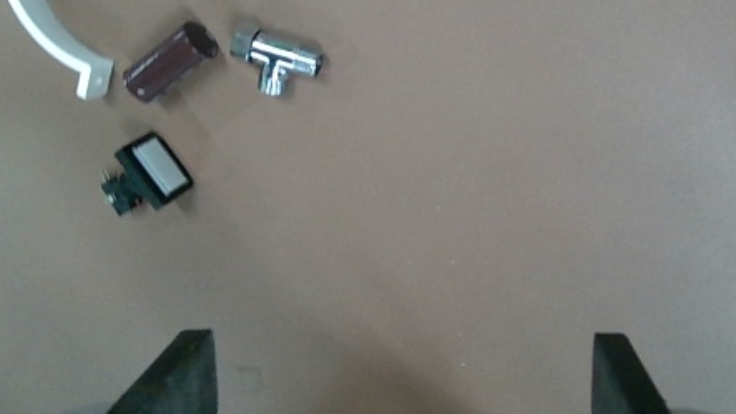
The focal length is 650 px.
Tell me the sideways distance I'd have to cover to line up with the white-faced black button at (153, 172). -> left by 19.4 cm
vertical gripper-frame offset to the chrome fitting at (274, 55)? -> up by 8.5 cm
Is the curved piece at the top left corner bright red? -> No, it's white.
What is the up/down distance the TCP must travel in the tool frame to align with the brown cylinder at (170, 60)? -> up by 8.2 cm
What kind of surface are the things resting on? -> A plain, flat brownish surface.
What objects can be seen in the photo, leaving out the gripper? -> A curved white piece, a dark reddish-brown cylinder, a shiny metal T-shaped fitting, and a black part with a pale rectangular face.
